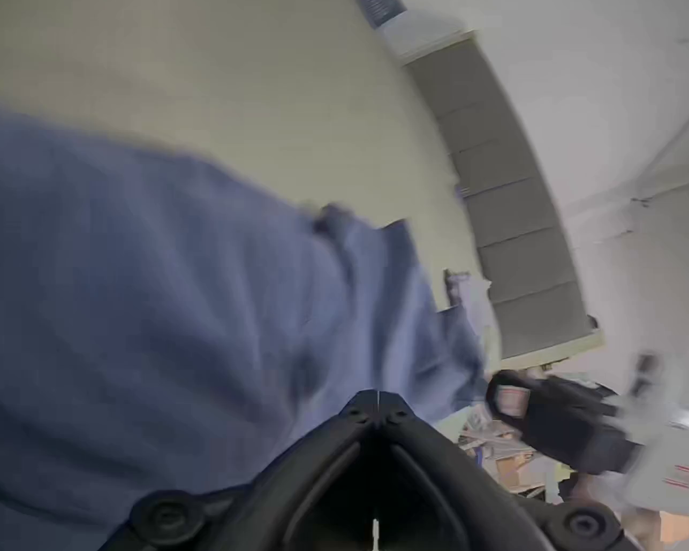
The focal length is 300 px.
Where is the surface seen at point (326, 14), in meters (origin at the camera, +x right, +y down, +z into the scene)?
(-0.041, -0.400, 0.354)

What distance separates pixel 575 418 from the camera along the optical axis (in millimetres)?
137

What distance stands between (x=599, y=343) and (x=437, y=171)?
2.131ft

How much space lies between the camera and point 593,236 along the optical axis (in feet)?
13.251

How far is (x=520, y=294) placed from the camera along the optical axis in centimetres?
73.2

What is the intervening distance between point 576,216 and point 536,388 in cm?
555.1

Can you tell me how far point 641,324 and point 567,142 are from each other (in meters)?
4.079

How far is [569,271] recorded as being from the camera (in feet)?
2.192

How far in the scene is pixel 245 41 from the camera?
6.67 inches

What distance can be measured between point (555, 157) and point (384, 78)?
7.741ft

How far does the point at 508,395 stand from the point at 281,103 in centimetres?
26.5

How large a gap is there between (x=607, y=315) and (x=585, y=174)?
2.823m

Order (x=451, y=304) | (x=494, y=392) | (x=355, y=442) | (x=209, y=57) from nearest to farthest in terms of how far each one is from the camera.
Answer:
(x=355, y=442) < (x=209, y=57) < (x=494, y=392) < (x=451, y=304)

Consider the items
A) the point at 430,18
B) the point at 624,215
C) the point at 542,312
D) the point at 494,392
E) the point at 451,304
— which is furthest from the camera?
the point at 624,215

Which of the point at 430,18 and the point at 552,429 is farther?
the point at 430,18

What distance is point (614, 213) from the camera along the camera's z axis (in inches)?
150.84

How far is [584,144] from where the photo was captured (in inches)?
72.54

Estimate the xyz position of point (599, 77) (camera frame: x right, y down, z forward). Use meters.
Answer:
(1.456, -1.176, 1.077)

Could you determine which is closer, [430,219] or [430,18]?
[430,219]

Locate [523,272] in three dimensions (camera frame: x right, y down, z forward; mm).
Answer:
(486, -8, 729)

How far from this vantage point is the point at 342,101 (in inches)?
11.99

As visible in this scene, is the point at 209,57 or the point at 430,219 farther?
the point at 430,219

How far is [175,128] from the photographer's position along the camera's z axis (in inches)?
4.58
